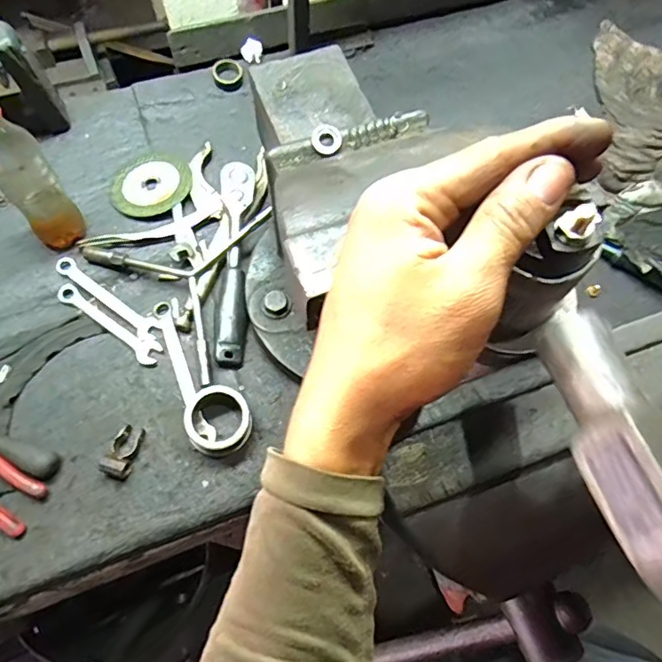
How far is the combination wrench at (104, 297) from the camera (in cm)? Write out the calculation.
Opposite edges: (56, 265), (155, 338)
Real size across the line of sight ≈ 13.7 cm
Size in pixels = sqrt((155 - 56)^2 + (338 - 265)^2) = 123 px
Focal length ≈ 520 px
Depth = focal length * real size / size in pixels = 520 * 13.7 / 123 = 57.9 cm
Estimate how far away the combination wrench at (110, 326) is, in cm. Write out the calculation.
Opposite edges: (60, 288), (155, 364)
Real size across the line of sight ≈ 13.4 cm
Size in pixels = sqrt((155 - 60)^2 + (364 - 288)^2) = 122 px
Depth = focal length * real size / size in pixels = 520 * 13.4 / 122 = 57.1 cm
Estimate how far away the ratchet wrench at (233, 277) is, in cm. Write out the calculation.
Opposite edges: (238, 161), (230, 368)
Real size across the line of sight ≈ 23.4 cm
Size in pixels = sqrt((238 - 230)^2 + (368 - 161)^2) = 207 px
Depth = focal length * real size / size in pixels = 520 * 23.4 / 207 = 58.8 cm
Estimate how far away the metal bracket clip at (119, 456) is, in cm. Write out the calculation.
Opposite edges: (131, 425), (109, 477)
Real size across the line of sight ≈ 5.6 cm
Size in pixels = sqrt((131 - 109)^2 + (477 - 425)^2) = 56 px
Depth = focal length * real size / size in pixels = 520 * 5.6 / 56 = 52.0 cm
